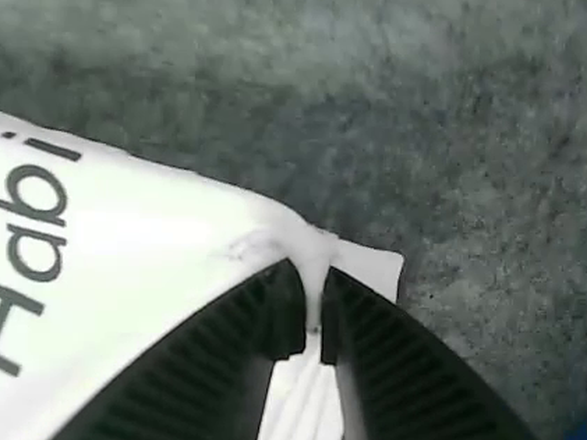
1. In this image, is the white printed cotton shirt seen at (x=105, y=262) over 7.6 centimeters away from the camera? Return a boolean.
True
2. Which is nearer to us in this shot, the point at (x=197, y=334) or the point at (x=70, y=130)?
The point at (x=197, y=334)
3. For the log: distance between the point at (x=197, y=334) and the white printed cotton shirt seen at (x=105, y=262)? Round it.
4 centimeters
